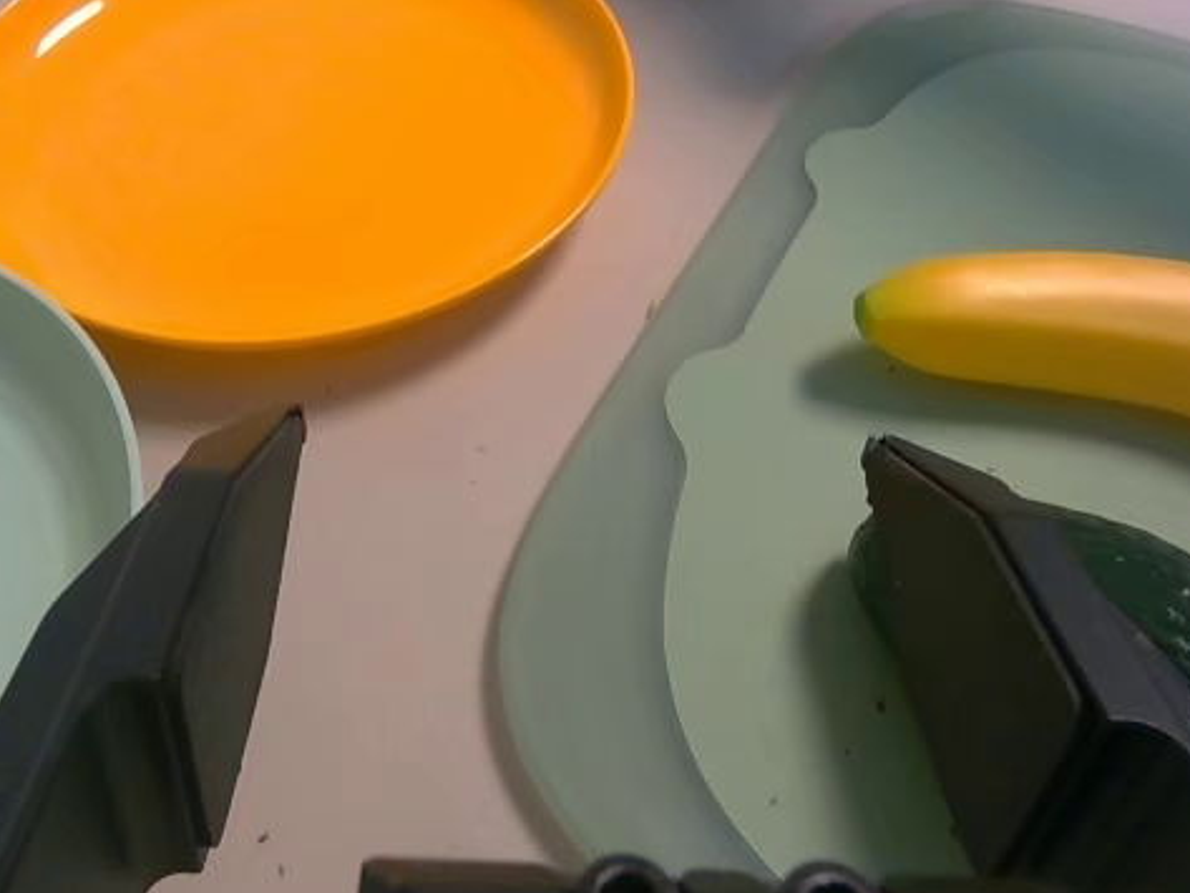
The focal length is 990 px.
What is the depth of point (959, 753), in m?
0.098
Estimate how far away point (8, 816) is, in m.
0.067
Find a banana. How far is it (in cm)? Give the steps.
Location: (1188, 338)
Endpoints: (1079, 392), (1111, 255)
Span in the image = √((1111 - 1079)² + (392 - 255)²) = 141 px
Physical span ≈ 3.1 cm
Depth = focal length × physical span / span in the image = 990 × 3.1 / 141 = 21.8 cm
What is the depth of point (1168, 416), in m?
0.230
